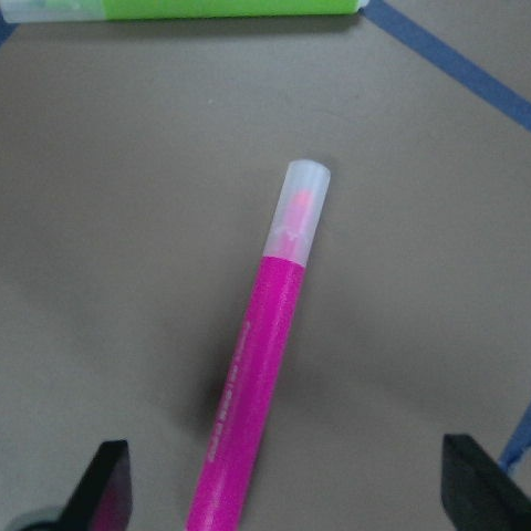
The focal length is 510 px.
How far do the arm's fingertips sit from the pink pen at pixel (216, 508), in m? -> roughly 0.028m
